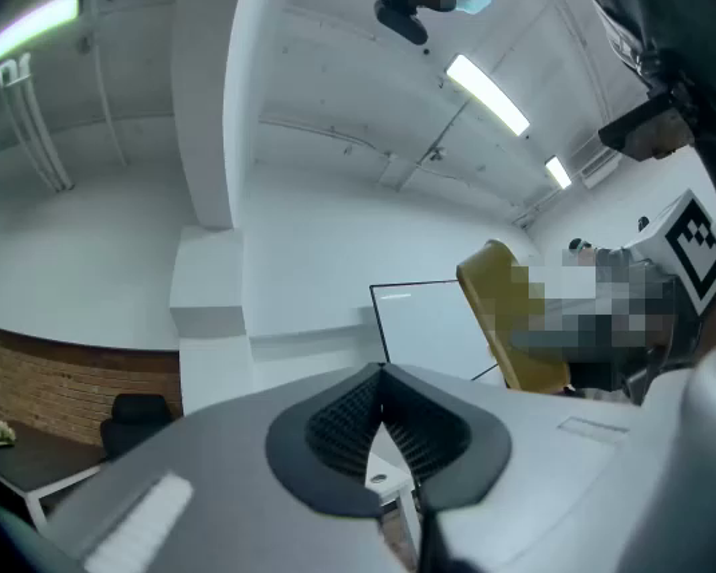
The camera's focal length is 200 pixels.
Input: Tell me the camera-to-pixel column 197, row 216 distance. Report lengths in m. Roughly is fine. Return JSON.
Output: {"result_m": 1.0}
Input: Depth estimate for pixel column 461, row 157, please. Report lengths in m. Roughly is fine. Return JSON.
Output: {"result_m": 2.1}
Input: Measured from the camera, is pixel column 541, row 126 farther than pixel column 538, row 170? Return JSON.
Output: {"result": false}
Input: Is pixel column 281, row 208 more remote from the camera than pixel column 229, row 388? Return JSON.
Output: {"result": true}
